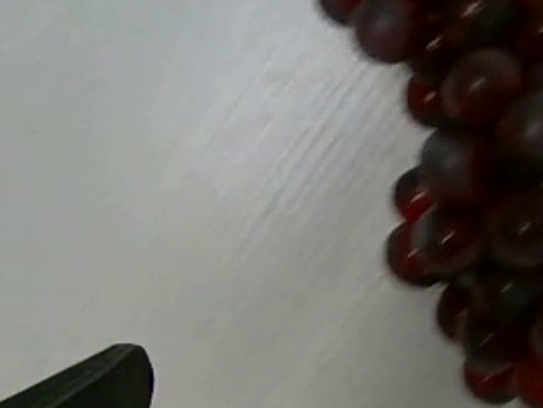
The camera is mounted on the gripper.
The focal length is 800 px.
| range to the spot at (208, 196) | 28 centimetres |
| estimated 3D distance, the spot at (208, 196) to the spot at (334, 396) | 8 centimetres |
| estimated depth of the spot at (533, 13) | 21 centimetres |
